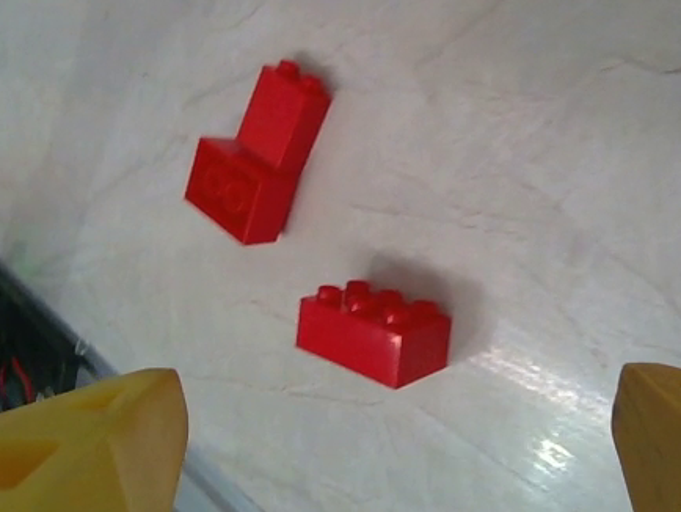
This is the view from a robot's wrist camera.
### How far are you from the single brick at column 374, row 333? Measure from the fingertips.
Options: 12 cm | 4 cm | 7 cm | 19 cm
12 cm

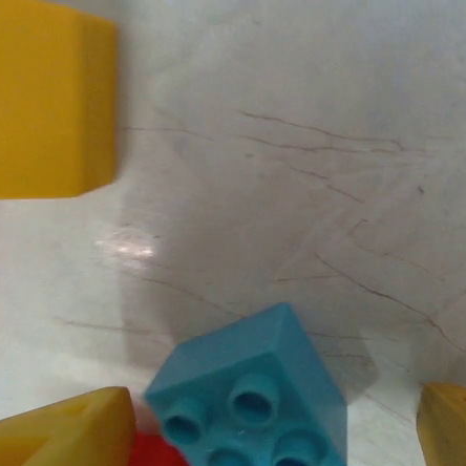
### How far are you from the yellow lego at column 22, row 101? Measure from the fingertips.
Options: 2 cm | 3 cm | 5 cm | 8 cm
8 cm

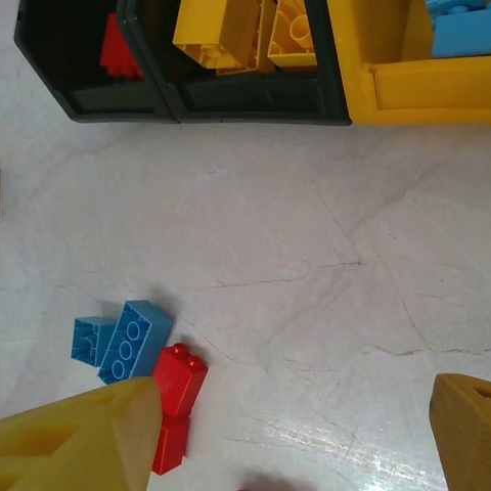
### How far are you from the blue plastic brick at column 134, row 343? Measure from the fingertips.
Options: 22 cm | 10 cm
22 cm

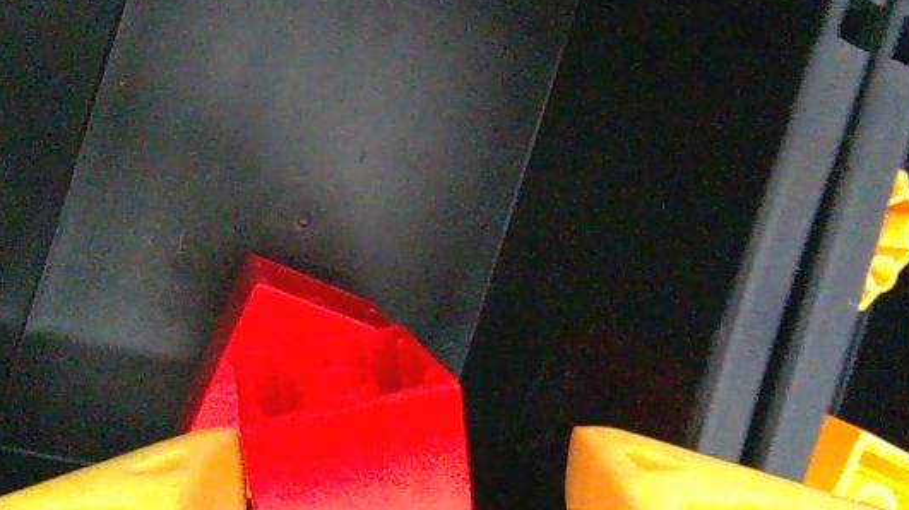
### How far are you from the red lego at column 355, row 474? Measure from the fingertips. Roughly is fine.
1 cm

